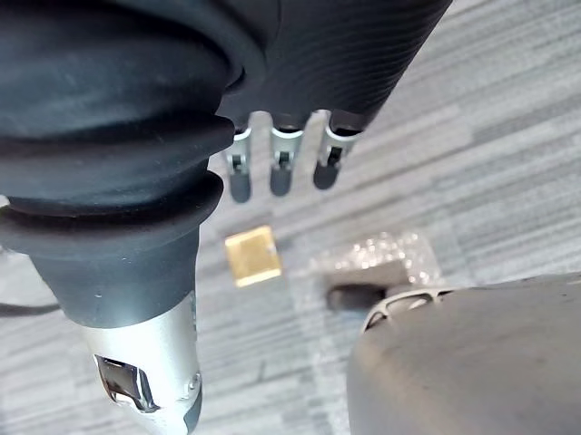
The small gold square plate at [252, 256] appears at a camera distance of 62 cm.
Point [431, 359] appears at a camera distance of 15 cm.
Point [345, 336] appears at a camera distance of 56 cm.
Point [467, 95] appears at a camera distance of 61 cm.
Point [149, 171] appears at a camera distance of 4 cm.
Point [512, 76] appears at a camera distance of 60 cm.
